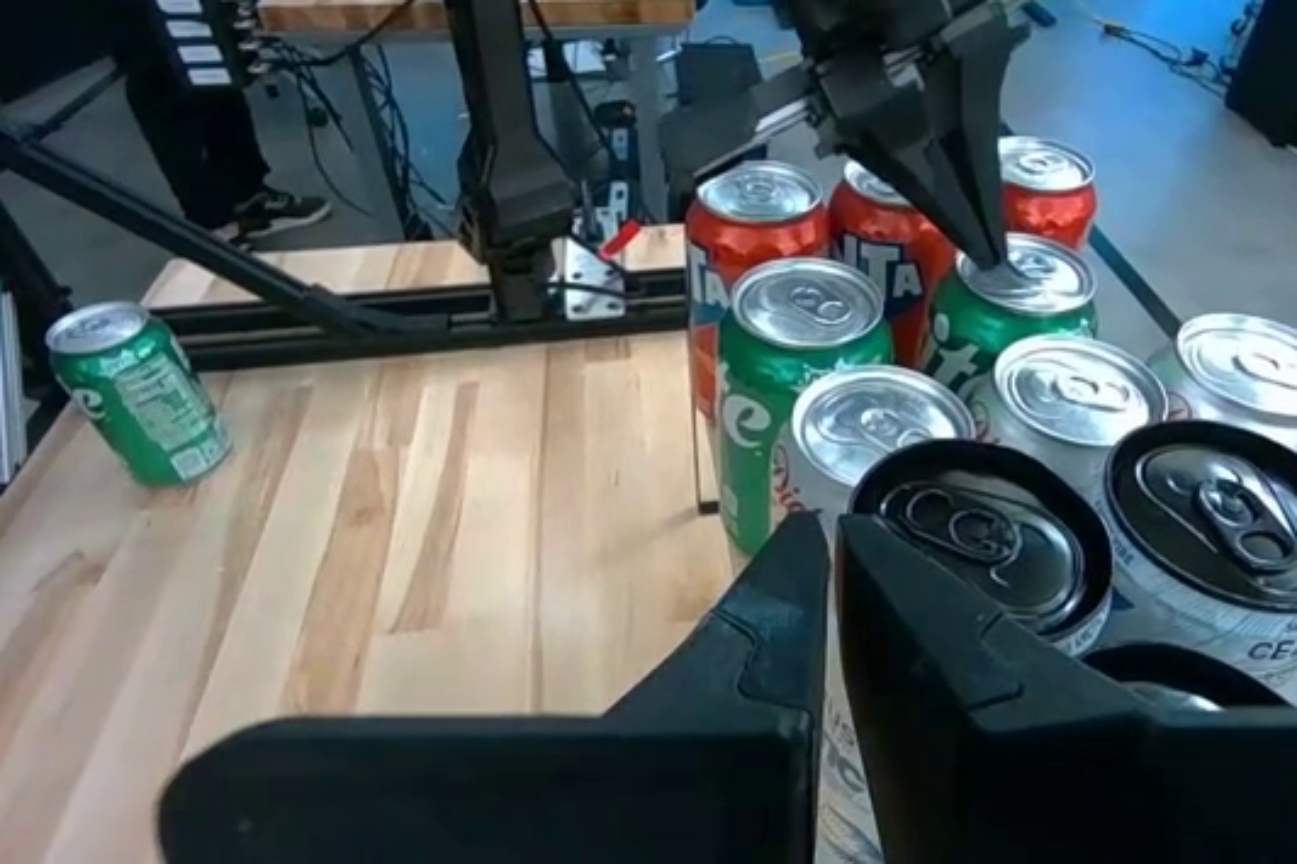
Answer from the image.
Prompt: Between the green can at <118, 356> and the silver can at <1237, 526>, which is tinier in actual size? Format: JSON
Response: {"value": "silver can"}

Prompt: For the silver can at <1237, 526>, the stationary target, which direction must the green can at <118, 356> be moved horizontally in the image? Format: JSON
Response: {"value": "right"}

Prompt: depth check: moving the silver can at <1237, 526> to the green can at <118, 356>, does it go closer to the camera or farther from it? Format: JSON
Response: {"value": "farther"}

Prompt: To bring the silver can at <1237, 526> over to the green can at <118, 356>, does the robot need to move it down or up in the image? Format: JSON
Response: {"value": "up"}

